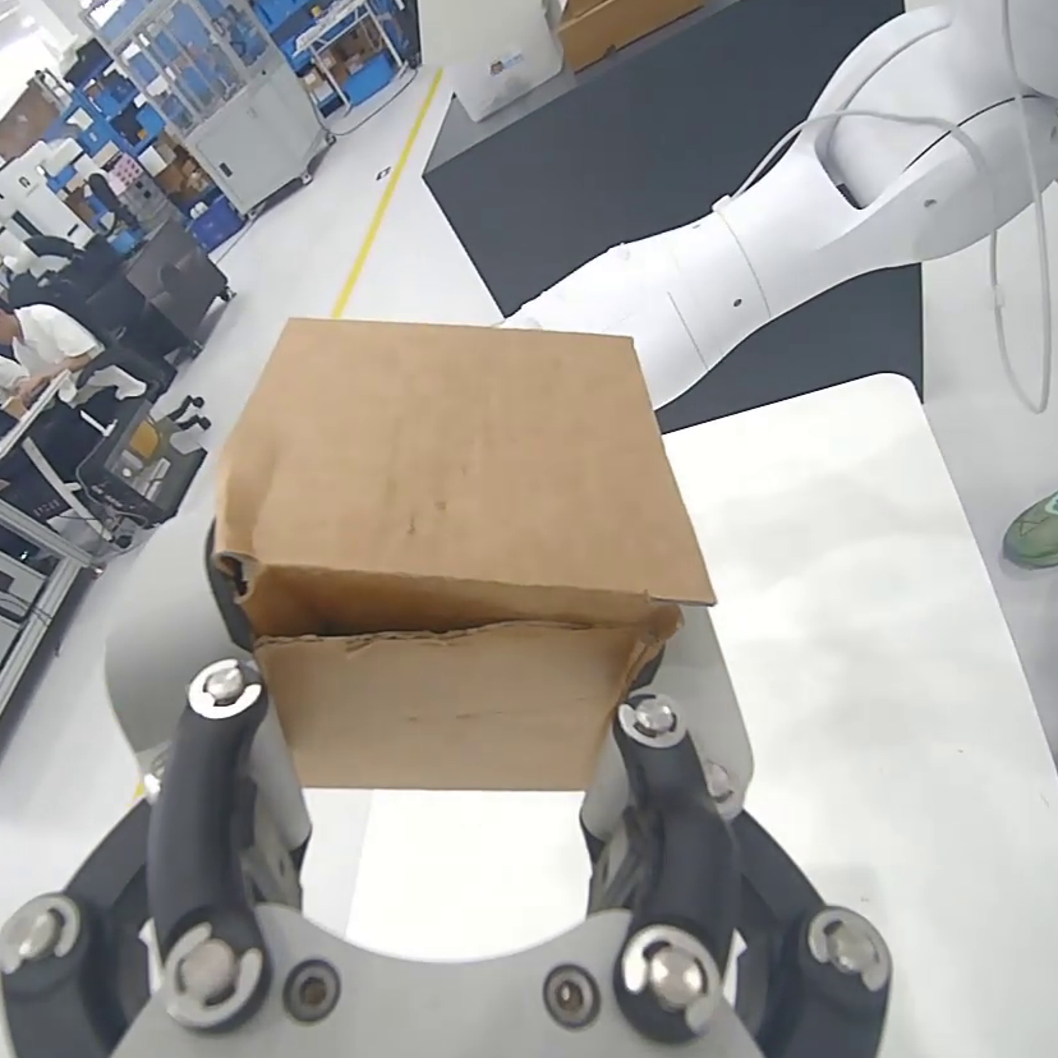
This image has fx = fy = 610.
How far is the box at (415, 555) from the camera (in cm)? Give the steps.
Real size ≈ 7.9 cm
Edges: (217, 551), (701, 561)
Size in the image = √((701 − 217)² + (561 − 551)²) = 484 px
Depth = focal length × real size ÷ size in the image = 610 × 7.9 ÷ 484 = 10.0 cm
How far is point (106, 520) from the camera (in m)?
3.181
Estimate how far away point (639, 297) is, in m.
0.398
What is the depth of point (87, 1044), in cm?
6.2
